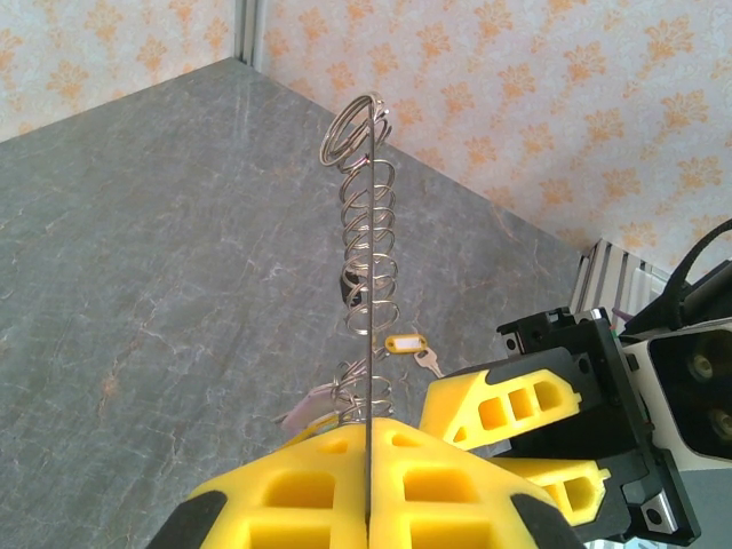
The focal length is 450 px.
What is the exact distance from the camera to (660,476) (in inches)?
6.98

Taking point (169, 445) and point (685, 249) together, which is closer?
point (169, 445)

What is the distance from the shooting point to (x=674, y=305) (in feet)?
0.78

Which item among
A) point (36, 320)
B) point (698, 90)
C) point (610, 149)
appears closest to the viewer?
point (36, 320)

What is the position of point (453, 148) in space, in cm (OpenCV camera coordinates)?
(16.1, -22.1, 77.9)

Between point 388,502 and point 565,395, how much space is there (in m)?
0.13

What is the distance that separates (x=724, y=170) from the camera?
1.981 ft

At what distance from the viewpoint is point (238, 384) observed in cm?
42.7

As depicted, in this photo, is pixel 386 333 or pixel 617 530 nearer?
pixel 617 530

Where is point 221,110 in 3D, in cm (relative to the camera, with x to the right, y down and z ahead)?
(-21.9, -26.0, 70.5)

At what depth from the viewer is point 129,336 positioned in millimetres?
429

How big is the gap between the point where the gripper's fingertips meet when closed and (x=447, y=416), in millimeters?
82

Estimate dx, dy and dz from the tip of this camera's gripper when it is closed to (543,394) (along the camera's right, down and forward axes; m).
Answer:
(0.070, 0.011, 0.081)

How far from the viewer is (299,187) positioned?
2.079 ft

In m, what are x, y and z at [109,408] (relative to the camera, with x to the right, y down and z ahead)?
(-0.216, 0.114, 0.383)

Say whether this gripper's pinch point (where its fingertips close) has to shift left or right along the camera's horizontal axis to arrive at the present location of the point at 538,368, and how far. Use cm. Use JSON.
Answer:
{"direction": "right", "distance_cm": 6.8}

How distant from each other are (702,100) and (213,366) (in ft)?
2.21

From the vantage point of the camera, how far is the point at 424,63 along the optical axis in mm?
720

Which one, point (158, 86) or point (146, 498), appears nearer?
point (146, 498)

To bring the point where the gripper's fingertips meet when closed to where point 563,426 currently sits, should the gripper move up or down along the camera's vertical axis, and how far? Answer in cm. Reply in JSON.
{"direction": "down", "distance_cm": 3.4}

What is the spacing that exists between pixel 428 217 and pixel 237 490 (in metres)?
0.62

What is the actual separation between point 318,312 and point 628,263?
1.721 ft

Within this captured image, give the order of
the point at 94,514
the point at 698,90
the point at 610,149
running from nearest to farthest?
the point at 94,514 → the point at 698,90 → the point at 610,149

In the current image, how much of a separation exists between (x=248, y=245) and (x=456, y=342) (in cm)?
27.3

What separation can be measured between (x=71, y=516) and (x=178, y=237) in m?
0.29

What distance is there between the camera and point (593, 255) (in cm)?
72.4

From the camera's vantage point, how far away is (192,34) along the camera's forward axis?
0.74 m
